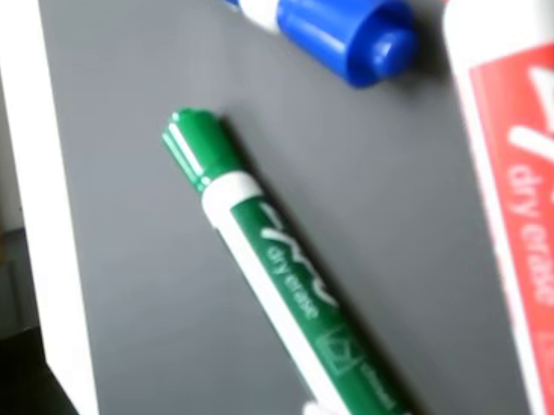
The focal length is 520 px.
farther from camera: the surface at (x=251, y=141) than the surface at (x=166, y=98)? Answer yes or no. No.
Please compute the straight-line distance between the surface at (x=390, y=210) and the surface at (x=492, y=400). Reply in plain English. Straight-line distance, the surface at (x=390, y=210) to the surface at (x=492, y=400): 43 millimetres.
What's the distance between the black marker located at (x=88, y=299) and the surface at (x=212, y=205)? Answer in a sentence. I don't see the black marker anywhere in the frame.
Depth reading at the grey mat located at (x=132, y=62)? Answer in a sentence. From where the picture was taken, the grey mat located at (x=132, y=62) is about 202 millimetres away.
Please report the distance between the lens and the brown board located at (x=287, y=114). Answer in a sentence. The camera can't see the brown board from here.
